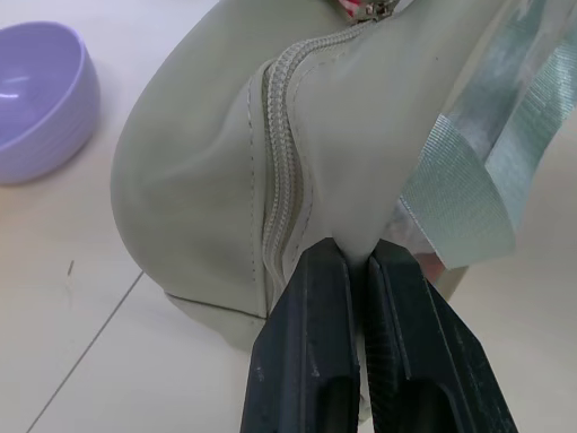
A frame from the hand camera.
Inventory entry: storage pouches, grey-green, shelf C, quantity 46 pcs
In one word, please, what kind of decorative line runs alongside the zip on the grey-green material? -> Stitching
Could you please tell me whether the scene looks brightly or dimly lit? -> Fairly brightly lit
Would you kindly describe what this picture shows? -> A black two-fingered gripper is pinching a grey-green zippered pouch or bag above a white surface, with a purple bowl off to the left.
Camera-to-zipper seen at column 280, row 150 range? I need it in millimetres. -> 102mm
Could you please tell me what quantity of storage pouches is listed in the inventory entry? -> 46 pcs
